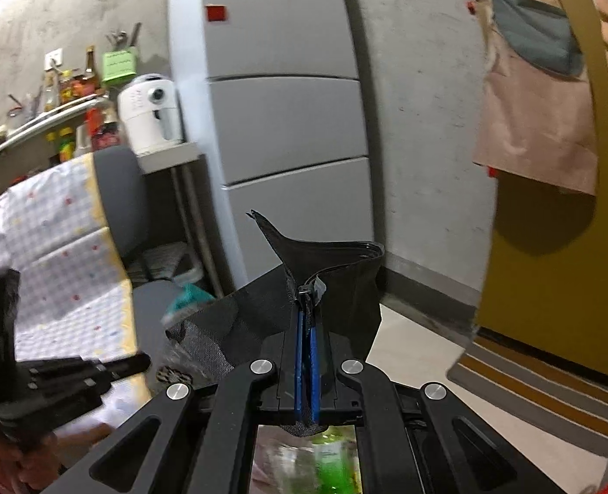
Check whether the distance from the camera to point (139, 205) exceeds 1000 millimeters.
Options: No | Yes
No
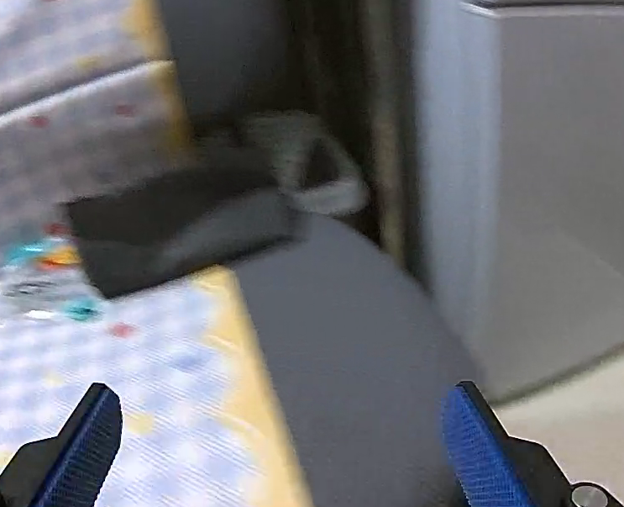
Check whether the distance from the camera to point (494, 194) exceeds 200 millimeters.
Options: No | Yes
Yes
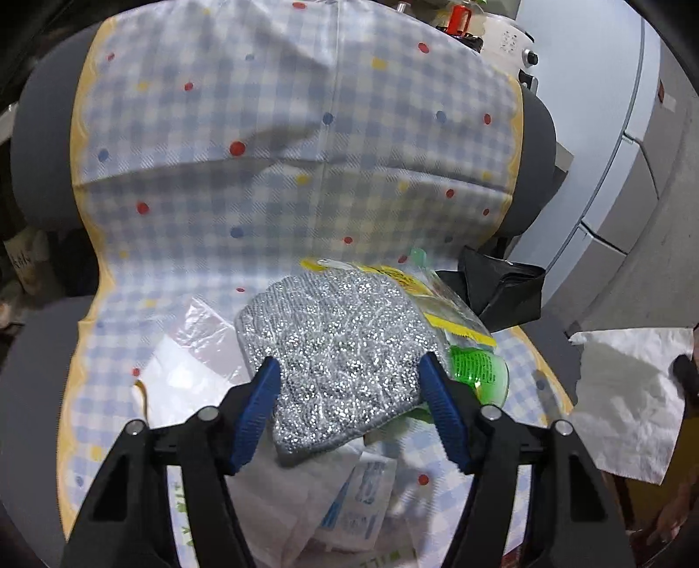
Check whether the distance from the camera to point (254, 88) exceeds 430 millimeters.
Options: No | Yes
No
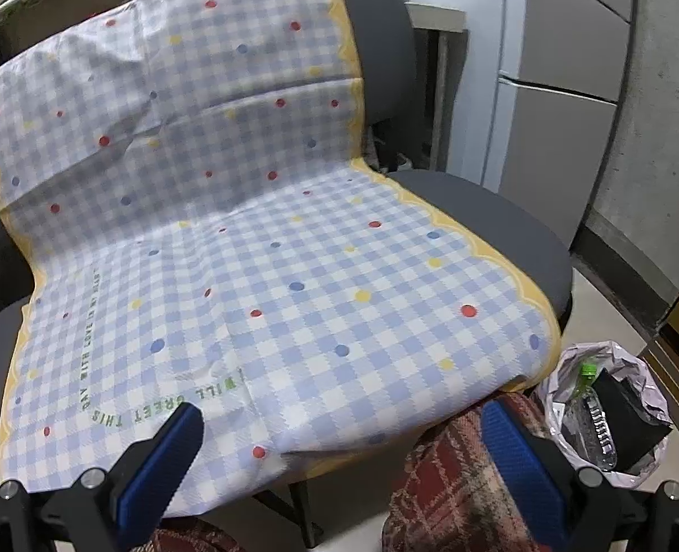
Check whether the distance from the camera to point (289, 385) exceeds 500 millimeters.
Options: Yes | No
No
